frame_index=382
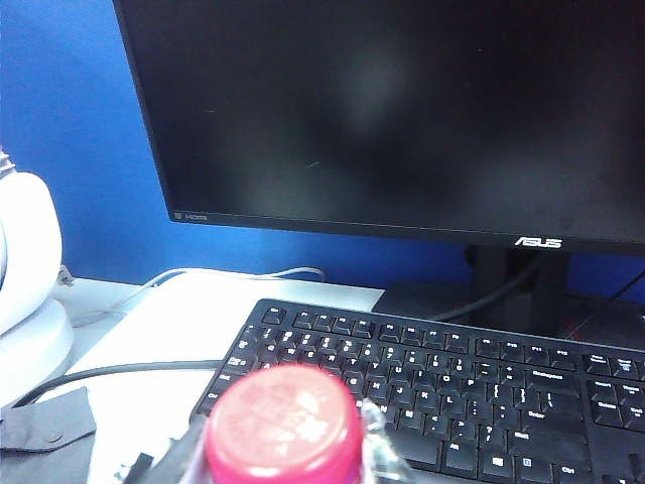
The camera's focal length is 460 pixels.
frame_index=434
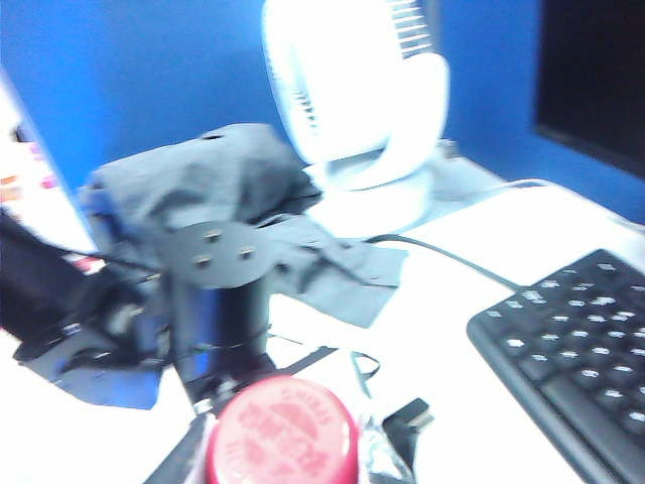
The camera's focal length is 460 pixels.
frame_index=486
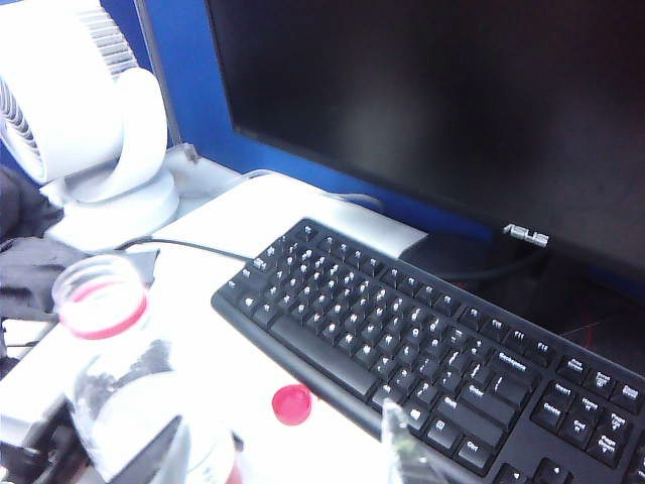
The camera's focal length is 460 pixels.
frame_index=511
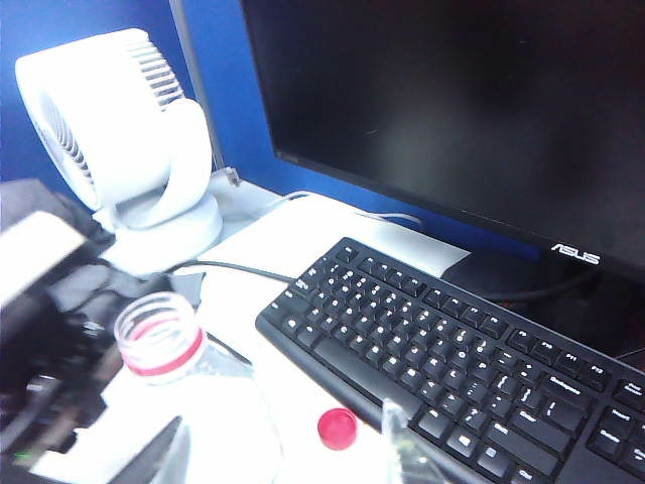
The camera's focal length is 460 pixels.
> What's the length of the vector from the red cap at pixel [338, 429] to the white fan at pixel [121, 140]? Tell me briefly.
Looks like 39.7 cm.
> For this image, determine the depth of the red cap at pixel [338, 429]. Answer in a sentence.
It's roughly 37.2 cm from the lens.
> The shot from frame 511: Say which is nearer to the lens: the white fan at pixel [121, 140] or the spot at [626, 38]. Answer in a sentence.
The spot at [626, 38] is the nearer one.
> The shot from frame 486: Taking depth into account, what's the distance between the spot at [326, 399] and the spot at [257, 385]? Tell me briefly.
Looks like 6.2 cm.
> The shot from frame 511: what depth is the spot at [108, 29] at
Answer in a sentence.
The camera is 68.9 cm from the spot at [108, 29].
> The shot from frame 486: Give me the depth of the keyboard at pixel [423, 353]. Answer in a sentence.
I'd say 38.0 cm.
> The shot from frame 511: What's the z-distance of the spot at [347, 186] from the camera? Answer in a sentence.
That's 66.8 cm.
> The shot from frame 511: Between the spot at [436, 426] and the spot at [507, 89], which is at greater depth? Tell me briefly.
The spot at [436, 426], by depth.
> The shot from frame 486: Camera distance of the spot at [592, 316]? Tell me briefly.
Somewhere near 40.8 cm.
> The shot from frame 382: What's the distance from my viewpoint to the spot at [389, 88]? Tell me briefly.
Looks like 31.2 cm.
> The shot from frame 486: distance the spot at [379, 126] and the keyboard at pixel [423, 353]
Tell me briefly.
Around 18.8 cm, point to point.
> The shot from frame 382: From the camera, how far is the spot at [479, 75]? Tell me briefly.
Roughly 29.3 cm from the viewpoint.
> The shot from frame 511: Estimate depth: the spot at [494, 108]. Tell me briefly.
29.5 cm or so.
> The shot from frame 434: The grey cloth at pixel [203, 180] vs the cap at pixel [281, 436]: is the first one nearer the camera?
No
